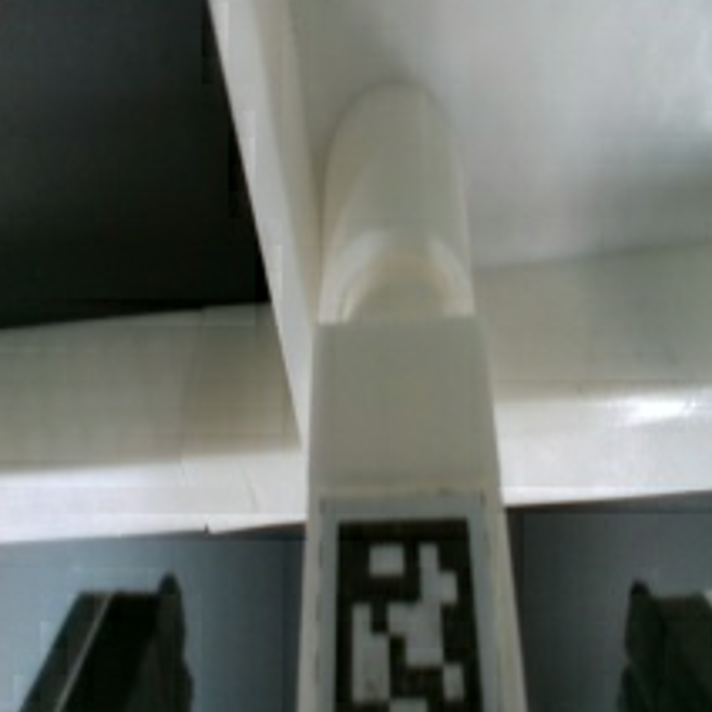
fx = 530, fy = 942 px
Identify whichever of the surface at <381, 206> and the surface at <599, 606> lies farther from the camera.
surface at <599, 606>
Is the surface at <394, 283> in front of the surface at <230, 428>, as seen from the camera? Return a boolean.
true
Is the distance from the camera to the surface at <15, 277> smaller than the distance from the camera to the surface at <334, 273>? Return a boolean.
false
What's the camera's distance to the surface at <196, 243>, in centimetres? A rough figure will do. Digits only.
15
